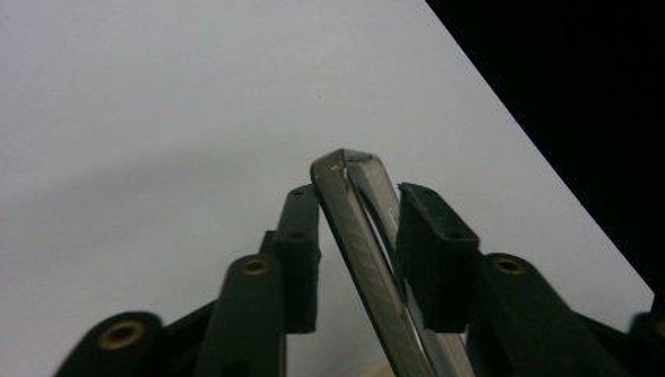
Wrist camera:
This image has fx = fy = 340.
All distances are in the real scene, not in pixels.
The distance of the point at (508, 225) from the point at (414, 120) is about 13.7 centimetres.
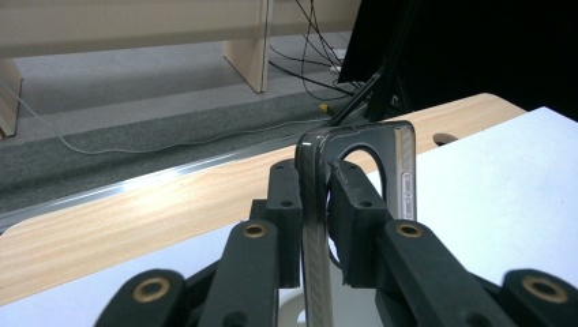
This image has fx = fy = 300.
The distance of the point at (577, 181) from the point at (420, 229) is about 46.4 centimetres.
